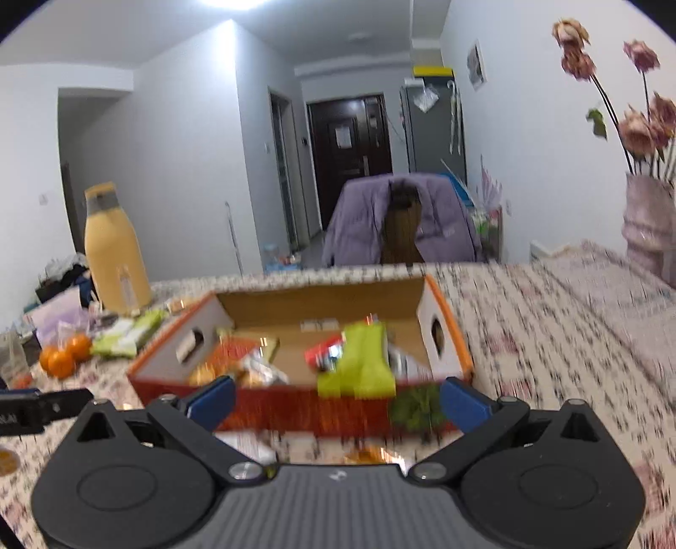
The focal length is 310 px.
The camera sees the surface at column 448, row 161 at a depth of 266.2 cm.
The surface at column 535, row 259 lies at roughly 129.9 cm from the camera.
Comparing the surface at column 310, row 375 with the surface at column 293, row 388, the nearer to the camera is the surface at column 293, row 388.
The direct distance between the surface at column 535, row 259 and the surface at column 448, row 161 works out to 178.8 cm.
